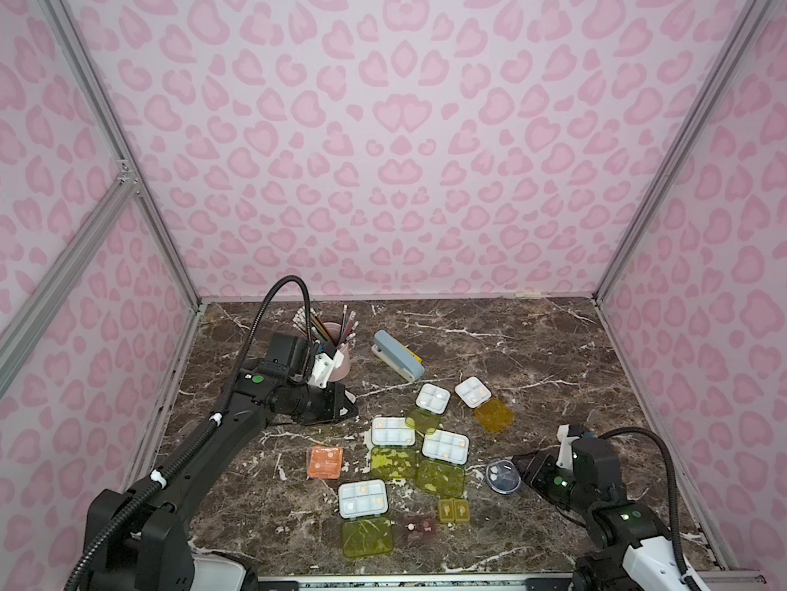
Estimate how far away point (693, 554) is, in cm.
80.5
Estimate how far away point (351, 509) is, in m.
0.852
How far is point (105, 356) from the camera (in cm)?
90.1
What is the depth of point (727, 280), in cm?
84.1
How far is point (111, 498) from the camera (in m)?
0.428
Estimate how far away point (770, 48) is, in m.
0.732
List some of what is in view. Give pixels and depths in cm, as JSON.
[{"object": "small dark red pillbox", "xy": [420, 525], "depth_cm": 84.6}, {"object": "small yellow pillbox", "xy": [450, 509], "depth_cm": 83.9}, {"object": "white pillbox yellow lid", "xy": [495, 416], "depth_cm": 99.2}, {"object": "blue grey stapler", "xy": [389, 349], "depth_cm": 105.2}]
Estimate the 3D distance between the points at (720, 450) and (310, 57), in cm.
112.9
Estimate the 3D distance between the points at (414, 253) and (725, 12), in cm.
74.1
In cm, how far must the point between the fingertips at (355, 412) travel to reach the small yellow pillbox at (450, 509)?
27.0
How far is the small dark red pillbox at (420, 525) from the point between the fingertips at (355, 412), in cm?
26.4
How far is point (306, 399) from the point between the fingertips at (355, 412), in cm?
14.4
